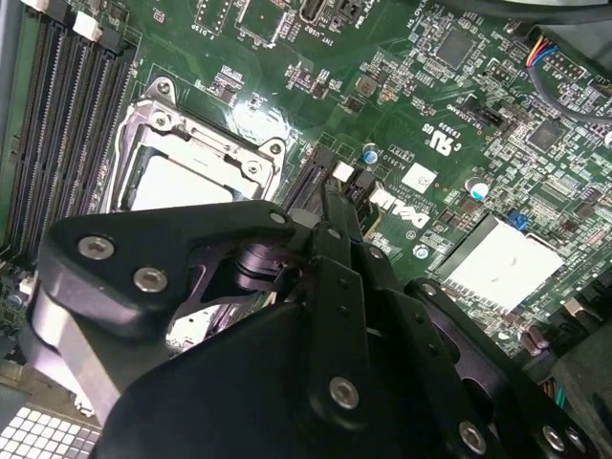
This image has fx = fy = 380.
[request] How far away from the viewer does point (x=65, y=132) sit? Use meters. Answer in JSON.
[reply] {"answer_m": 0.178}
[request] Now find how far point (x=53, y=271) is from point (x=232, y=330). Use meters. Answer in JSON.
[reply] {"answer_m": 0.035}
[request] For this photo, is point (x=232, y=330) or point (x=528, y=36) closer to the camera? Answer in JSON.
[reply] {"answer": "point (x=232, y=330)"}
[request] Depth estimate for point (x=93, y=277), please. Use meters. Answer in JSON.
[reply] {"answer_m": 0.067}
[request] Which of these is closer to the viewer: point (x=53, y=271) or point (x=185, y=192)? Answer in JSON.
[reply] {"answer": "point (x=53, y=271)"}
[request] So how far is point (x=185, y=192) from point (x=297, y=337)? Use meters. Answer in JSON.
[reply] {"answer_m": 0.125}
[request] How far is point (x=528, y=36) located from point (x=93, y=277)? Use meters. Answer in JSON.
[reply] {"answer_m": 0.174}
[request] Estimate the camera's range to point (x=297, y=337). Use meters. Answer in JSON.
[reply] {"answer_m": 0.081}
